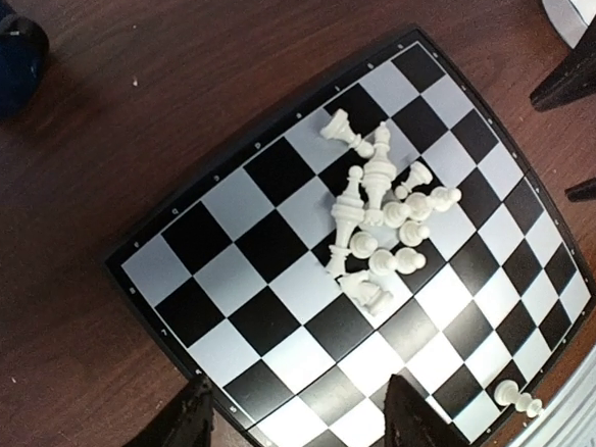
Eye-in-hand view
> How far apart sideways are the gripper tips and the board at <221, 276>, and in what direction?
4.5 cm to the left
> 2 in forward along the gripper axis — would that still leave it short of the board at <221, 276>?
yes
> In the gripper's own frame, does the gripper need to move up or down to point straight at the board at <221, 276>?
down
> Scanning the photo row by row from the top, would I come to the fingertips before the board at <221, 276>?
no
